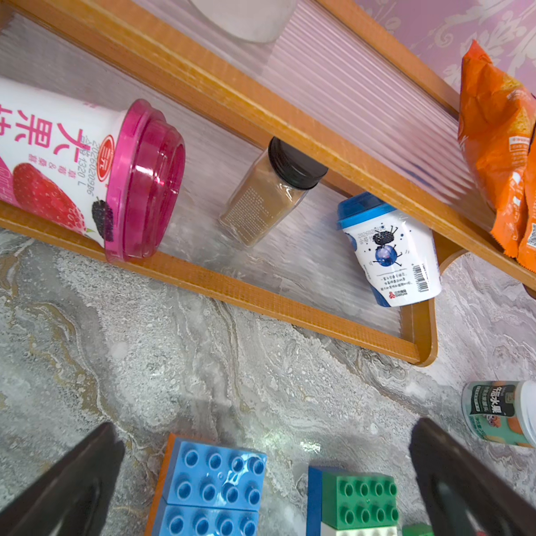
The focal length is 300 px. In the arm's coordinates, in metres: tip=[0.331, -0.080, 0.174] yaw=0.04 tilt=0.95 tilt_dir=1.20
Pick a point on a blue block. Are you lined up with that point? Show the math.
Blue block: pixel (215, 477)
Going straight down, the gripper lands at: (162, 408)
Error right in the image ~ 0.030 m
Error up in the image ~ -0.037 m
Image right, in the arm's axes = (cos(yaw), sin(yaw)) = (cos(0.04), sin(0.04)) = (0.999, 0.040)
Image up, in the arm's axes = (-sin(yaw), cos(yaw)) = (-0.040, 0.999)
Move = error right * image right + error up * image up = 0.030 * (0.999, 0.040) + (-0.037) * (-0.040, 0.999) = (0.031, -0.036) m
Target = tip + move = (0.331, -0.080) + (0.031, -0.036) = (0.362, -0.116) m
Distance to move = sqrt(0.031**2 + (-0.036)**2) = 0.048 m
Lined up (within 0.02 m)? 0.048 >= 0.02, so no
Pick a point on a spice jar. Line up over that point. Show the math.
Spice jar: pixel (283, 173)
Going straight down, the gripper lands at: (162, 408)
Error right in the image ~ 0.041 m
Error up in the image ~ 0.138 m
Image right, in the arm's axes = (cos(yaw), sin(yaw)) = (cos(0.04), sin(0.04)) = (0.999, 0.040)
Image up, in the arm's axes = (-sin(yaw), cos(yaw)) = (-0.040, 0.999)
Move = error right * image right + error up * image up = 0.041 * (0.999, 0.040) + 0.138 * (-0.040, 0.999) = (0.035, 0.140) m
Target = tip + move = (0.331, -0.080) + (0.035, 0.140) = (0.366, 0.060) m
Distance to move = sqrt(0.035**2 + 0.140**2) = 0.144 m
Already lined up (within 0.02 m)? 0.144 >= 0.02, so no
